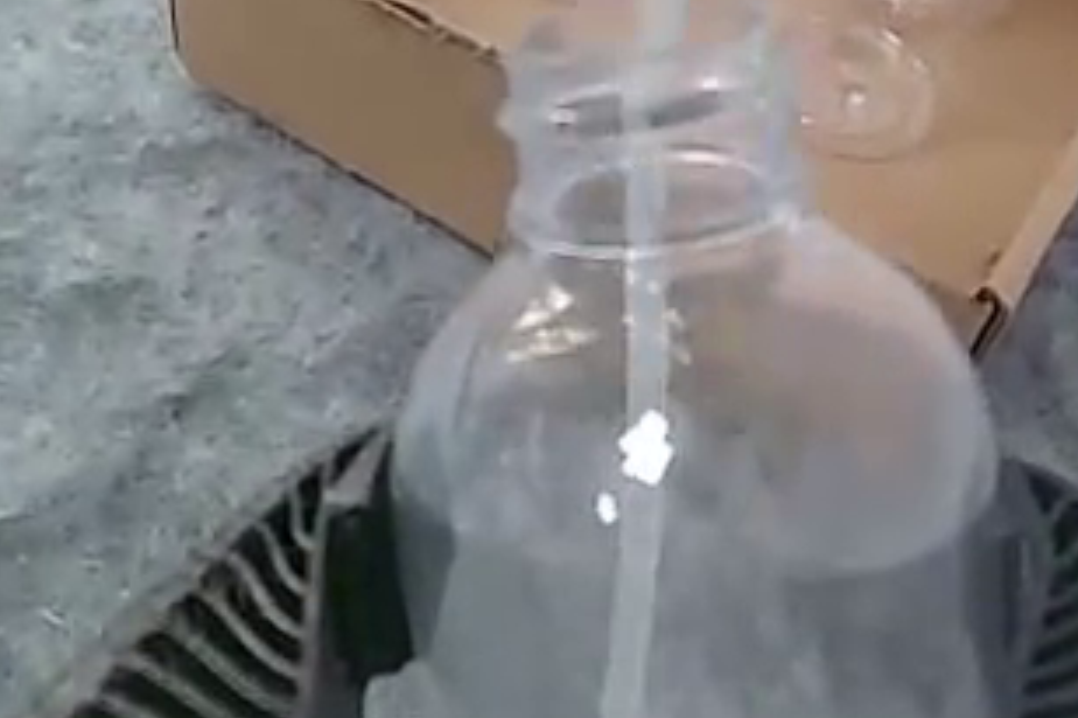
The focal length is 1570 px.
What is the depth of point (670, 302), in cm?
11.2
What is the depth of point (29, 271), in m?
0.27
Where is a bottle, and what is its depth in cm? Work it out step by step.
Position in the image: (715, 635)
Edge pixels: (400, 550), (1011, 474)
Span in the image = sqrt((1011 - 400)**2 + (550 - 474)**2) = 616 px
Real span ~ 4.7 cm
Distance = focal length * real span / span in the image = 1570 * 4.7 / 616 = 12.0 cm
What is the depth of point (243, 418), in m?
0.25
